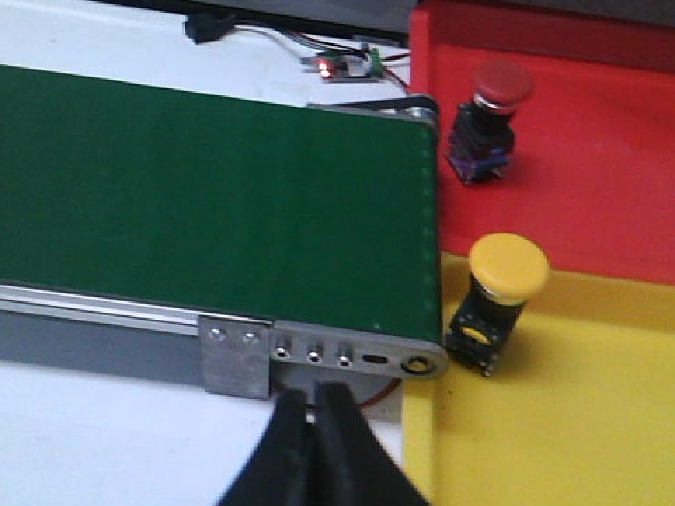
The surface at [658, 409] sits 38 centimetres from the camera.
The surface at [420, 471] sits 31 centimetres from the camera.
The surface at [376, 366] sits 32 centimetres from the camera.
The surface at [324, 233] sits 34 centimetres from the camera.
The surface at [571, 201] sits 47 centimetres from the camera.
